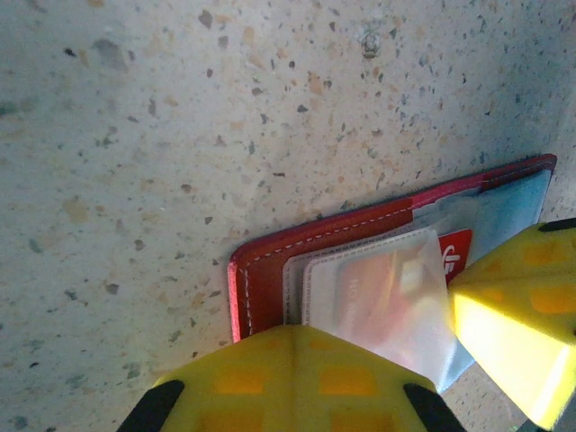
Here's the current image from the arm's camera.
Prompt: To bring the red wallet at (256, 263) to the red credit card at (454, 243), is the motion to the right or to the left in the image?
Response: Right

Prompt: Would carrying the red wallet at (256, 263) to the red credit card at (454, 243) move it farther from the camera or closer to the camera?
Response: Farther

